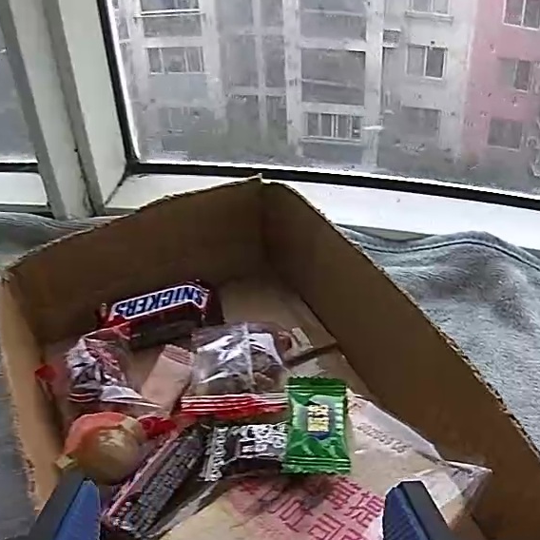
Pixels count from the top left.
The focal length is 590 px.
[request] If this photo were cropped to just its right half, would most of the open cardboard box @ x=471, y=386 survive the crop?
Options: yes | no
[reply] yes
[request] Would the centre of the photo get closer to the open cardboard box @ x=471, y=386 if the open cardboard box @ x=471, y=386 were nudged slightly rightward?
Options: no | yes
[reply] no
